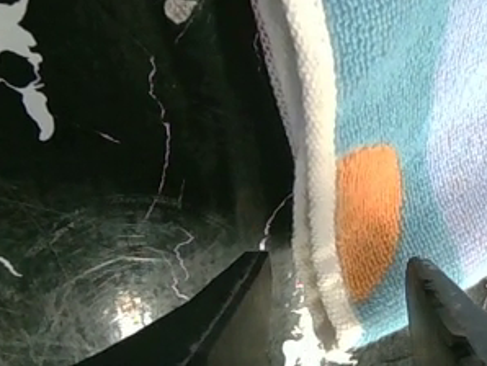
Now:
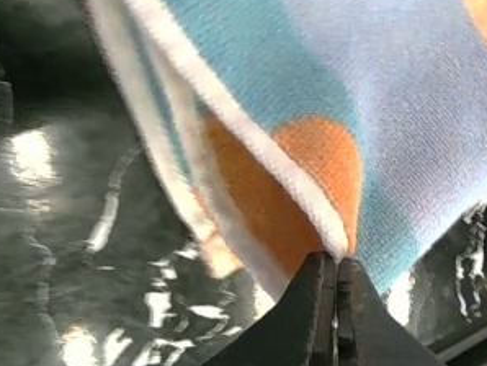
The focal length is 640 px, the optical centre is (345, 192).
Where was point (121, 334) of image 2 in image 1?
out of view
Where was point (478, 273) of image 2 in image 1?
out of view
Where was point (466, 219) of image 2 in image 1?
out of view
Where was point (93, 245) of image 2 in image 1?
hidden
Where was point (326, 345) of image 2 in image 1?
on the gripper
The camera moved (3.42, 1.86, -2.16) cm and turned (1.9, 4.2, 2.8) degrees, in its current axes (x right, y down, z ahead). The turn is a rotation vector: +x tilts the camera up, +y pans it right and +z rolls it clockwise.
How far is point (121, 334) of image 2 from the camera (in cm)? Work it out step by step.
Same point in image 1: out of view, so can't triangulate
Depth ≈ 20.8 cm
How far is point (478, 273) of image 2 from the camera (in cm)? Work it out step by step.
Same point in image 1: out of view, so can't triangulate
Depth ≈ 32.8 cm
